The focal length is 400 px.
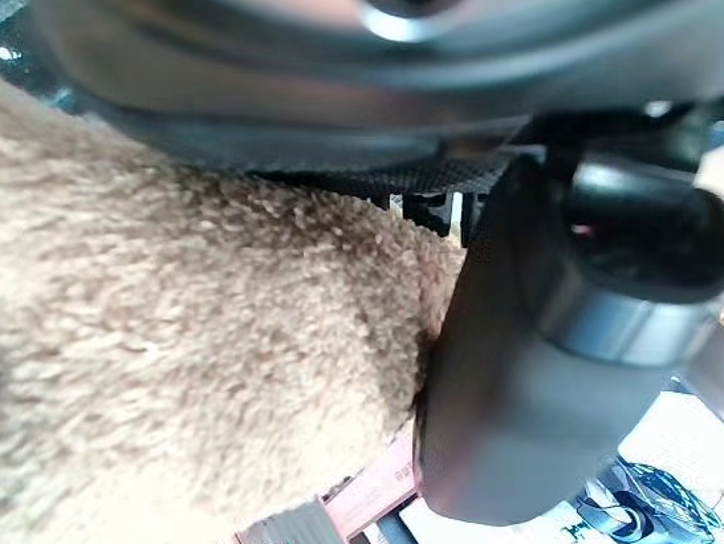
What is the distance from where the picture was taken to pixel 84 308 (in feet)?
0.206

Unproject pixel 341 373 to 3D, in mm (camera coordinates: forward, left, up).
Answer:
(80, 4, -21)

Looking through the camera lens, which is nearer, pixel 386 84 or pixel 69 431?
pixel 386 84

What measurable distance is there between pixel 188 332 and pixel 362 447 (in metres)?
0.043

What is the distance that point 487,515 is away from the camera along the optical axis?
0.270 ft

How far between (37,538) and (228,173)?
76 mm

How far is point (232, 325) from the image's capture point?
0.074 metres

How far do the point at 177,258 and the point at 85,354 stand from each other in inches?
0.79

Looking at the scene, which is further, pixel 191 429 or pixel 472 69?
pixel 191 429

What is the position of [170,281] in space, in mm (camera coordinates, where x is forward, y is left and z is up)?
(71, 33, -2)

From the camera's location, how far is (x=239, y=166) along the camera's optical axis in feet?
0.241

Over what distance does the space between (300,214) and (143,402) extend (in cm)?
5.3

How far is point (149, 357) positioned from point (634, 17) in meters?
0.080

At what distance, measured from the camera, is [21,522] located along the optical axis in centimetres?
7.2

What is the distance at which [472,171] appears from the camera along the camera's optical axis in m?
0.070

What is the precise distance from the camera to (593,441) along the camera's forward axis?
0.216 ft

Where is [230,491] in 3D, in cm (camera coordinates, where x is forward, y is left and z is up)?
(7.9, 2.6, -4.4)

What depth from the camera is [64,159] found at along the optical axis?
6.3cm

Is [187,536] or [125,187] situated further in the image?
[187,536]

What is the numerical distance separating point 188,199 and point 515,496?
0.278 feet

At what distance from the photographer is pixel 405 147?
0.061 meters
